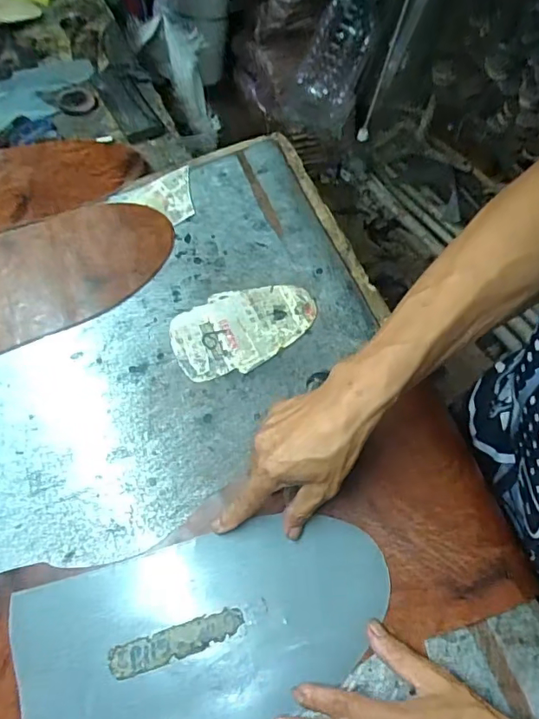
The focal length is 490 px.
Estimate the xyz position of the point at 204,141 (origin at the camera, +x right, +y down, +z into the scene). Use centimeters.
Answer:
(-12.4, -40.6, 96.0)

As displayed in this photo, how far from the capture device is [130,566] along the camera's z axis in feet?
1.347

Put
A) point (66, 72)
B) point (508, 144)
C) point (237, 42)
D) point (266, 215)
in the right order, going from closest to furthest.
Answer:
point (266, 215), point (66, 72), point (508, 144), point (237, 42)

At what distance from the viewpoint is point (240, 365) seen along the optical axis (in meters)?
0.502

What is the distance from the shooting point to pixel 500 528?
425 millimetres

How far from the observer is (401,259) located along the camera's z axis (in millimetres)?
1733

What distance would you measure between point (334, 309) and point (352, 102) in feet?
4.802

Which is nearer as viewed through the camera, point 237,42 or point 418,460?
point 418,460

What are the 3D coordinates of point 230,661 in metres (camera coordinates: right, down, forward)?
(-0.031, 0.239, 0.373)

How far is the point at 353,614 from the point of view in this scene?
39.0 centimetres

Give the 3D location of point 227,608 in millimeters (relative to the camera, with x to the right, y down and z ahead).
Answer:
(-35, 206, 393)

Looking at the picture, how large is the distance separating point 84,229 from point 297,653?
1.652 ft

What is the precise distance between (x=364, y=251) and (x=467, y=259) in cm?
145.9

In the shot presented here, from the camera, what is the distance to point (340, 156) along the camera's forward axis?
177.3 cm

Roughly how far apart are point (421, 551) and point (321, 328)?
23.5cm

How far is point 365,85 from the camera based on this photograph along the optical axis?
172.4 centimetres

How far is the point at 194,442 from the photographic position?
0.465m

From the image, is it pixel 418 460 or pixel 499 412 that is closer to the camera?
pixel 418 460

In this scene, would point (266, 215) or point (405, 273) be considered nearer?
point (266, 215)

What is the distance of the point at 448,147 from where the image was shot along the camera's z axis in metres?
1.719

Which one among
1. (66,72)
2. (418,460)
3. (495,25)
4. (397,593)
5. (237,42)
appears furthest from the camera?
(237,42)

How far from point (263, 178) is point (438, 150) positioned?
1346mm

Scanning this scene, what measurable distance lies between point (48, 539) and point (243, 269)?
33.5 cm
